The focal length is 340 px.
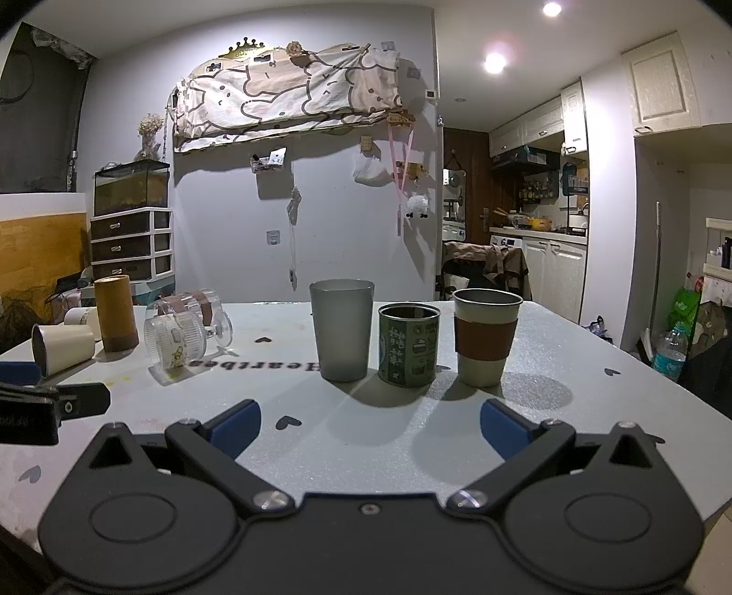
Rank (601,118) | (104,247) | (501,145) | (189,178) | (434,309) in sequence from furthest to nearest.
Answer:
(501,145), (601,118), (189,178), (104,247), (434,309)

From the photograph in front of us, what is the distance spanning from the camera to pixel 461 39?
4.420ft

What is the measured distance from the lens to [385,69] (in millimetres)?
1070

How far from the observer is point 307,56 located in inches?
42.05

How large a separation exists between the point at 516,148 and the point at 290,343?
2.931m

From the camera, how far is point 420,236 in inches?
51.89

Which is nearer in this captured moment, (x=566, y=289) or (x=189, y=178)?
(x=189, y=178)

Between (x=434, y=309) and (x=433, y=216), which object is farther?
(x=433, y=216)

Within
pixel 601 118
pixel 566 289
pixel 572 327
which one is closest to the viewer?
pixel 572 327

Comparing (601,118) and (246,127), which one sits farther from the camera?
(601,118)

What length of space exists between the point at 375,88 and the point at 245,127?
528 mm

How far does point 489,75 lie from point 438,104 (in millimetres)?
1033

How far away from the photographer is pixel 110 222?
39.51 inches

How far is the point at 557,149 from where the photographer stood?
2.307 m

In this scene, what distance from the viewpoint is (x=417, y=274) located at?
1.358 metres

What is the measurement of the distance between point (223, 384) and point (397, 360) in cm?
21.0

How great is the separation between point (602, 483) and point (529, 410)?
1.002 ft

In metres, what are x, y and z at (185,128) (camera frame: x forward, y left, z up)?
(1.090, 0.768, 0.775)

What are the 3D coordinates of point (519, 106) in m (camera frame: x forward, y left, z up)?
(2.181, -1.184, 1.696)

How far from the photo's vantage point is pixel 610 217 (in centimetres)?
145.4

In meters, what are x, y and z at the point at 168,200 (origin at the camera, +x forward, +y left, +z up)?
(1.207, 0.871, 0.498)

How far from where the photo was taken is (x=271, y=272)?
132.8 centimetres

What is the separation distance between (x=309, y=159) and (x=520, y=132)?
2.191 metres
